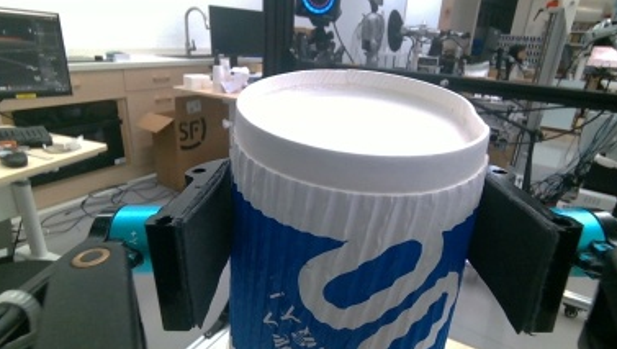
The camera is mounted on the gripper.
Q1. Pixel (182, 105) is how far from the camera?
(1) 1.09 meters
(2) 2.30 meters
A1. 2

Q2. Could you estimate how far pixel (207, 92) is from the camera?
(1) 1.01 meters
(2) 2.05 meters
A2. 2

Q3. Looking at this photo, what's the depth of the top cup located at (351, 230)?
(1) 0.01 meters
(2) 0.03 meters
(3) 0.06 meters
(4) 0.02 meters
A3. 3

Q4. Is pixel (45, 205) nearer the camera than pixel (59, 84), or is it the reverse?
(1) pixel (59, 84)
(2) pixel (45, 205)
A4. 1

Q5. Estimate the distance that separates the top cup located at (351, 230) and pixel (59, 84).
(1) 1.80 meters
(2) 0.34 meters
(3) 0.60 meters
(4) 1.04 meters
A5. 1

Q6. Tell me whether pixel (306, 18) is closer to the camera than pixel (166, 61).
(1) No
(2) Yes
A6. 2

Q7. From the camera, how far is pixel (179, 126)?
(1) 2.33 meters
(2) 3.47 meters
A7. 1

